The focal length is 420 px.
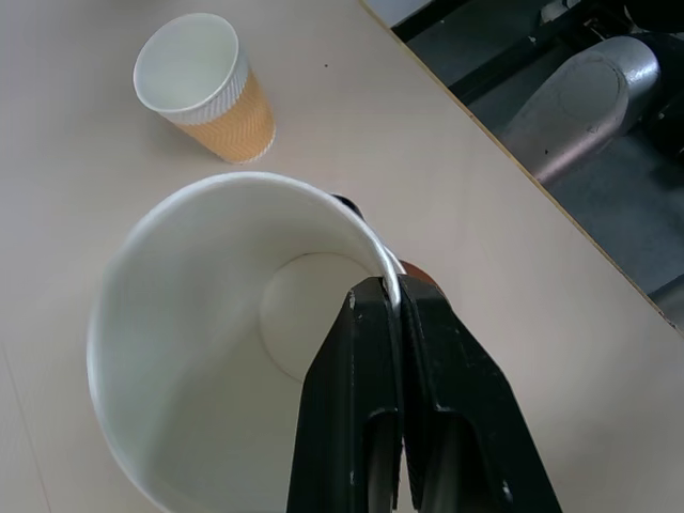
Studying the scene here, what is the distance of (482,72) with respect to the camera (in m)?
0.833

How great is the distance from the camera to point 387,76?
323mm

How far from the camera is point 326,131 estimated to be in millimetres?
323

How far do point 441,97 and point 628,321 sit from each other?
196 mm

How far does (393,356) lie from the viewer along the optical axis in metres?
0.067

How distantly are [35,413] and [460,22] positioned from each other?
1.007 meters

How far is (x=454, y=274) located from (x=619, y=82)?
0.892 feet

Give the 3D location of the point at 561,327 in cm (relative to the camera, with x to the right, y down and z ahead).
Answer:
(13.6, 4.3, 26.0)

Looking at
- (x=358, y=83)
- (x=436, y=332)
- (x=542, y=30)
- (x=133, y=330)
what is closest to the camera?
(x=436, y=332)

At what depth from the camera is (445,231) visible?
0.288 meters

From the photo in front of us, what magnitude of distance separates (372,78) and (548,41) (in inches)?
28.11

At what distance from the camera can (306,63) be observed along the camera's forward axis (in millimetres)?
340

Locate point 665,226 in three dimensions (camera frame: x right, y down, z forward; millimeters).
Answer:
(679, -67, 875)

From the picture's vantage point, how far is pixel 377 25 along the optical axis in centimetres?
33.5

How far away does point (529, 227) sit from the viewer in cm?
27.8

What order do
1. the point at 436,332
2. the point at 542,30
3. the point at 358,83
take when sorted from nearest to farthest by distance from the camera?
the point at 436,332, the point at 358,83, the point at 542,30

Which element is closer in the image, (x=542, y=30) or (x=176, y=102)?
(x=176, y=102)

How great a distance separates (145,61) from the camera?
0.889 feet

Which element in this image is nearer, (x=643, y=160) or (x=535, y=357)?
(x=535, y=357)

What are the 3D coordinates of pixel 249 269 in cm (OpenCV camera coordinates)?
(-3.3, 0.4, 15.0)

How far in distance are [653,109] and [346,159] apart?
32.4 centimetres

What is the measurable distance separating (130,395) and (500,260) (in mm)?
236

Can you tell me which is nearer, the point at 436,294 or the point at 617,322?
the point at 436,294
